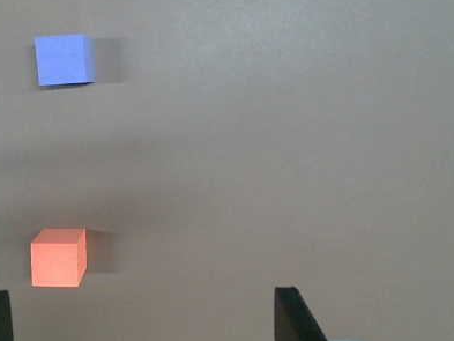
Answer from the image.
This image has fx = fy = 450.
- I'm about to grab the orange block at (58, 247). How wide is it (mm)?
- 71 mm.
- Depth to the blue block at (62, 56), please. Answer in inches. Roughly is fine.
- 22 in.
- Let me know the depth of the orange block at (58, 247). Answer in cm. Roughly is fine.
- 59 cm.
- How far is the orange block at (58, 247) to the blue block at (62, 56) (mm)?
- 251 mm.
